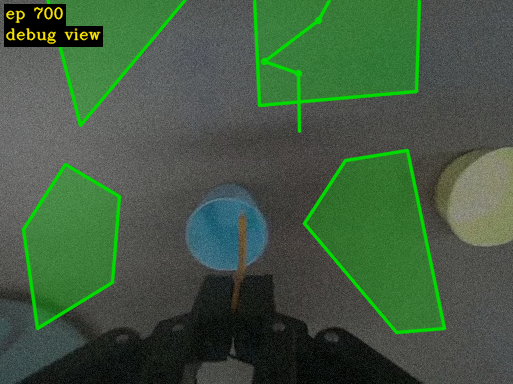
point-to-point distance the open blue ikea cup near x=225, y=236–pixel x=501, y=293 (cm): 41.1
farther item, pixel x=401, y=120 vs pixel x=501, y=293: pixel x=501, y=293
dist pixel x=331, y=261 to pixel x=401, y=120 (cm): 19.4
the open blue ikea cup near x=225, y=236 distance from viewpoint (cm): 36.3
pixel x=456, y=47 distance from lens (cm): 33.6
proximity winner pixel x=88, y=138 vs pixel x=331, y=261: pixel x=88, y=138
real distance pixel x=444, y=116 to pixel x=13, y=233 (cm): 52.5
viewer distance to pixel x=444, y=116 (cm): 35.9
